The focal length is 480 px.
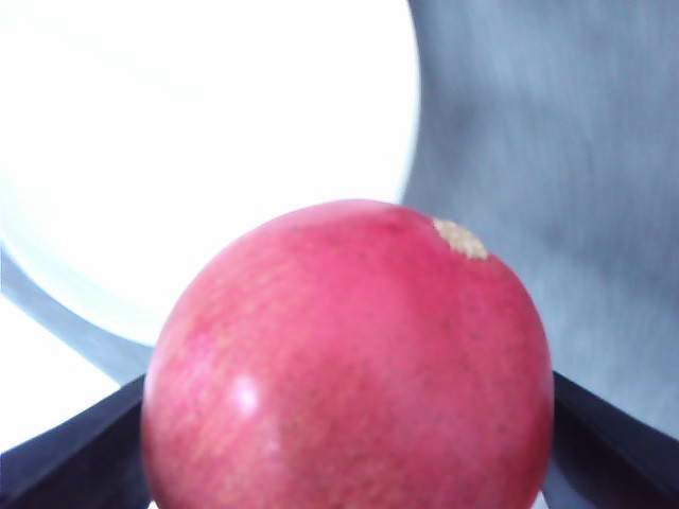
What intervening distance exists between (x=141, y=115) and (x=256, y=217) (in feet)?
0.220

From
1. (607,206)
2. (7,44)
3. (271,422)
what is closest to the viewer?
(271,422)

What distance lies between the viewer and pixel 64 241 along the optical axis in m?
0.217

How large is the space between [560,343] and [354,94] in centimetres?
13.0

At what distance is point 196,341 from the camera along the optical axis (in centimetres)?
7.4

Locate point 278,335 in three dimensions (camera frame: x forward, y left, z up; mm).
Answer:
(69, 10, -12)

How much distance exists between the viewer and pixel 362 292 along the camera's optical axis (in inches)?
2.82

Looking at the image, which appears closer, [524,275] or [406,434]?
[406,434]

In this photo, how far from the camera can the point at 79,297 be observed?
0.693 ft

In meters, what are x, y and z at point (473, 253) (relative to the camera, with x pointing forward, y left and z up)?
(0.085, -0.022, 0.000)

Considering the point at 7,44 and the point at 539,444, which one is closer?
the point at 539,444

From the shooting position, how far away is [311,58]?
0.191 metres

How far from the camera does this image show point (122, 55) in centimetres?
20.7

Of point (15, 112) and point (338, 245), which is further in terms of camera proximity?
point (15, 112)

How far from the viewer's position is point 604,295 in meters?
0.189

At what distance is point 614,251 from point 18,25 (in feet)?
0.860

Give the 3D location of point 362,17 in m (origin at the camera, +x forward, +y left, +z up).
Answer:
(0.179, -0.005, 0.088)

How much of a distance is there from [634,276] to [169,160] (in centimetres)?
19.7

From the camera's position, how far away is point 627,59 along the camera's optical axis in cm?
17.3

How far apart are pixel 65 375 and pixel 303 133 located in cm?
17.8

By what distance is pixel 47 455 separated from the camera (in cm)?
7.5

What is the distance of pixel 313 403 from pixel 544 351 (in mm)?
45

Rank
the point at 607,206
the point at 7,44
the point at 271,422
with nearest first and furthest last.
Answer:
the point at 271,422, the point at 607,206, the point at 7,44
